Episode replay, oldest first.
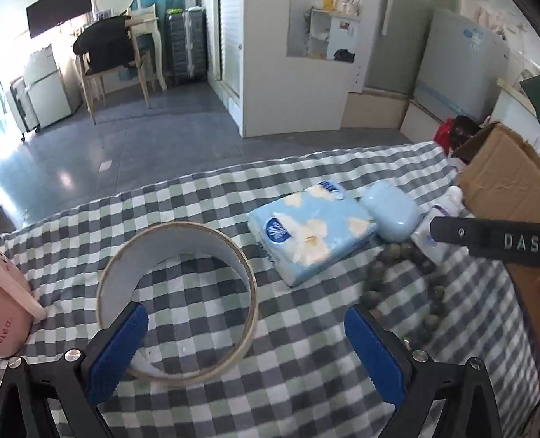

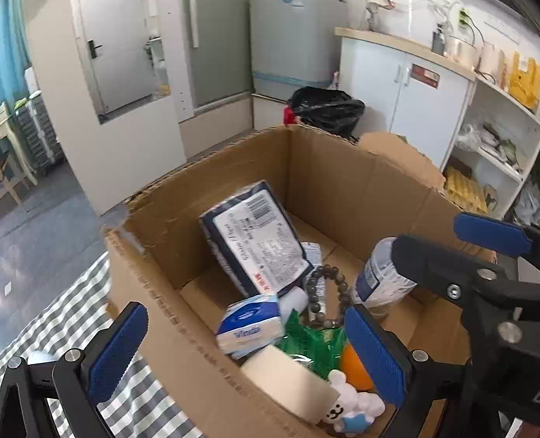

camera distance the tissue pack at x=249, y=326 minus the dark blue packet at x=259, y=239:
-83 millimeters
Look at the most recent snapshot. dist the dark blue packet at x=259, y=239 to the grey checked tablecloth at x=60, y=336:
259 millimeters
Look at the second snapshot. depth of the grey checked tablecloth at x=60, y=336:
167 millimeters
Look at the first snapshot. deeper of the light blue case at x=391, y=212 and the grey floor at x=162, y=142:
The grey floor
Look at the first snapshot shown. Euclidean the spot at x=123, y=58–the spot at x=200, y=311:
1682 millimeters
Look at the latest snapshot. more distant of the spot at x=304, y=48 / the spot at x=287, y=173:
The spot at x=304, y=48
